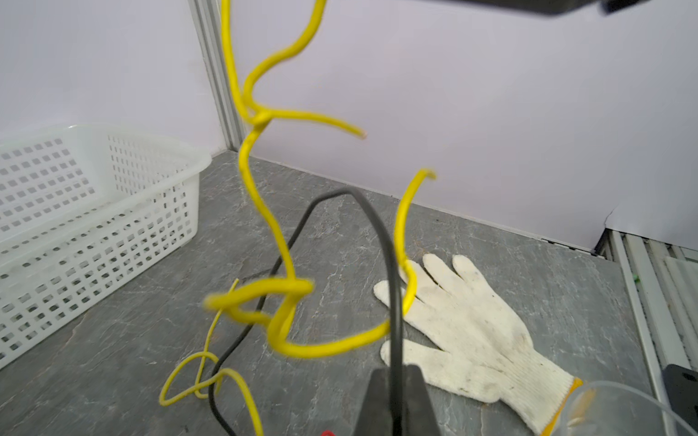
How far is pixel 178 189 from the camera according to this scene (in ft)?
1.234

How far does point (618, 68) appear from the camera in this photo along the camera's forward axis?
0.332m

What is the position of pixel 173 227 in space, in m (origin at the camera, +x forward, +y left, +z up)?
(0.398, 0.203, -0.010)

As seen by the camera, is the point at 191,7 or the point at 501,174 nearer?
the point at 501,174

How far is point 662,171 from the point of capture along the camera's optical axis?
0.359 meters

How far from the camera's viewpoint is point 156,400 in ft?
0.933

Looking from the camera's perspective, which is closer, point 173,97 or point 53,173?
point 53,173

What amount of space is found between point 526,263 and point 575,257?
0.243ft

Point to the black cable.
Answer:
(387,245)

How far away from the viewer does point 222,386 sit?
11.35 inches

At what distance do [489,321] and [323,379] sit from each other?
6.80 inches

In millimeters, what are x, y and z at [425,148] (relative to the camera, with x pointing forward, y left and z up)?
(511, -134, 112)

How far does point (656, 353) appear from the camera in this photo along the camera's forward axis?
287 millimetres

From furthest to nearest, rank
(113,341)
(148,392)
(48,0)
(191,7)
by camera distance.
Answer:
(191,7)
(48,0)
(113,341)
(148,392)

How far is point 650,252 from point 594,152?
16.2cm

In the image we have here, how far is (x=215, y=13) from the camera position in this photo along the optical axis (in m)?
0.577

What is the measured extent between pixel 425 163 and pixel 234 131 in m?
0.421

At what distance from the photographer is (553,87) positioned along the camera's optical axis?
375 mm
